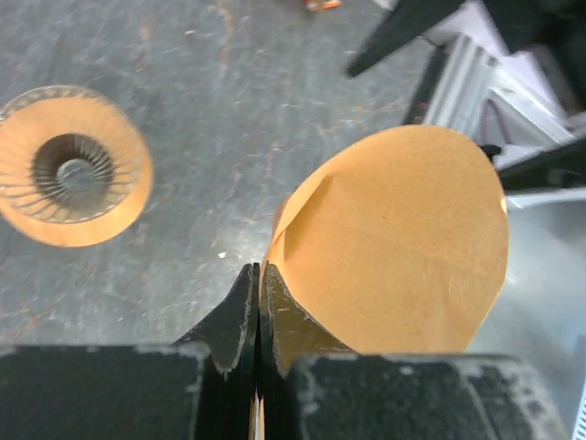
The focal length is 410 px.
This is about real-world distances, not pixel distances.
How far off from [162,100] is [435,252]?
0.43 metres

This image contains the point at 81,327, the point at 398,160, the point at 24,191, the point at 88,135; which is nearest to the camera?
the point at 398,160

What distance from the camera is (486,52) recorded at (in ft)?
2.35

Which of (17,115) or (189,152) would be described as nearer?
(17,115)

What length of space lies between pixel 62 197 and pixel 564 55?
0.32m

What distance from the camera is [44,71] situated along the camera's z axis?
0.44m

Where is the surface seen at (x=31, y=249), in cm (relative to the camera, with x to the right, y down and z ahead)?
(-27.9, 3.1, 41.2)

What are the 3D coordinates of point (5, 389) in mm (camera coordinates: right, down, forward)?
(-22, 13, 30)

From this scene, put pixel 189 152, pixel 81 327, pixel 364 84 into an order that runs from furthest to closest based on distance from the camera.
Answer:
pixel 364 84 > pixel 189 152 > pixel 81 327

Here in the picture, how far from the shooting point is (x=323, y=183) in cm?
14.7

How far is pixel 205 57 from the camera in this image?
1.691 feet

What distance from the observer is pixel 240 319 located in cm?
9.0

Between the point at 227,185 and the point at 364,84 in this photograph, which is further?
the point at 364,84

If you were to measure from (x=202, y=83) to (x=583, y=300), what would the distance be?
72.9 cm

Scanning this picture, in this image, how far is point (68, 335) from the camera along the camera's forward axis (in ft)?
1.37

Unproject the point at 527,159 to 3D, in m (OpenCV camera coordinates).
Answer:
(0.101, -0.027, 0.182)

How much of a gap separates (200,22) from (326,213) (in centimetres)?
46.9

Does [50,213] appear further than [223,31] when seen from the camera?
No

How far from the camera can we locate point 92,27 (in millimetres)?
463

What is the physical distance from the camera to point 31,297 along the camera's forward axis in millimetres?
406

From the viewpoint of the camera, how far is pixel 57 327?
41.3 cm

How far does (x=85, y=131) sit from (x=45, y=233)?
3.39 inches
